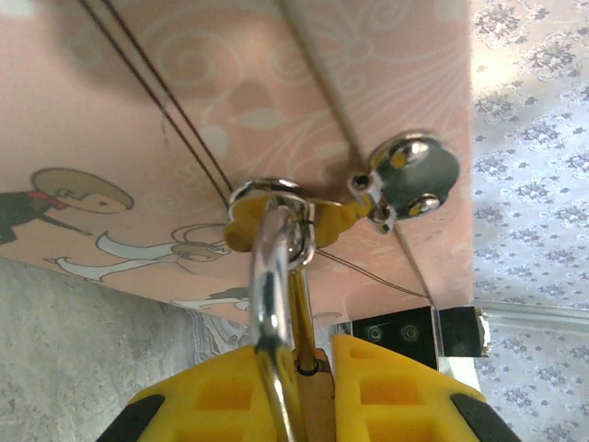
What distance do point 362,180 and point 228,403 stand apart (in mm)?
50

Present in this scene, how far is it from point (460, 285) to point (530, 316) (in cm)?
86.2

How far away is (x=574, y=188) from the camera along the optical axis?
0.591 m

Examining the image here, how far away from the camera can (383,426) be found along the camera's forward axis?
0.184 ft

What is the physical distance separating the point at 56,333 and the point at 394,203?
0.130 meters

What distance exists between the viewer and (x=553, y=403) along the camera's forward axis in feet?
2.371

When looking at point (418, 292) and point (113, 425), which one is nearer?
point (113, 425)

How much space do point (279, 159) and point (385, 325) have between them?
14.0 cm

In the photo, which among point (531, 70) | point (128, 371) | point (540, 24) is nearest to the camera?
point (128, 371)

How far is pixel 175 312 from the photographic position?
0.601 feet

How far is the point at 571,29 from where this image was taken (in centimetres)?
44.0

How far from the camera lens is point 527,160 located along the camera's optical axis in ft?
1.908

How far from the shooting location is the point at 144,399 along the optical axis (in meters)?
0.062

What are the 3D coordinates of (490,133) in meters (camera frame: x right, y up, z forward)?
(0.302, 0.140, 0.567)

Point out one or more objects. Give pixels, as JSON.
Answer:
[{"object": "padlock", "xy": [269, 295]}, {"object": "pink picture box", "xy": [184, 110]}, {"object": "metal ring", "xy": [267, 189]}]

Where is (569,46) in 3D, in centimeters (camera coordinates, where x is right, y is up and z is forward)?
(34.3, 22.2, 45.4)

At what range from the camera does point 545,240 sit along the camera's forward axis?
68.7 cm
